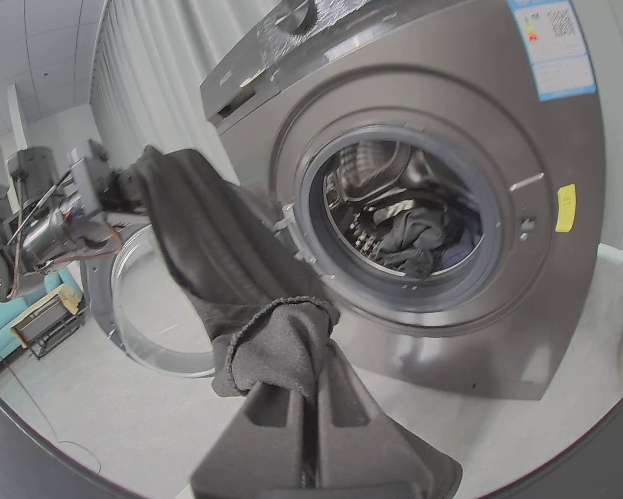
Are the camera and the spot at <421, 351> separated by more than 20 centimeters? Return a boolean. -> true
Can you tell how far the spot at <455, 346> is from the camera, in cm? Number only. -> 38.9
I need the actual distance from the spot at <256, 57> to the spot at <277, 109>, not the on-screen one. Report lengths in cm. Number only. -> 9.3
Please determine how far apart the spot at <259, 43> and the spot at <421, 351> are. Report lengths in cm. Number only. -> 63.9
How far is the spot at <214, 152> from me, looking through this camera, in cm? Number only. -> 125.0
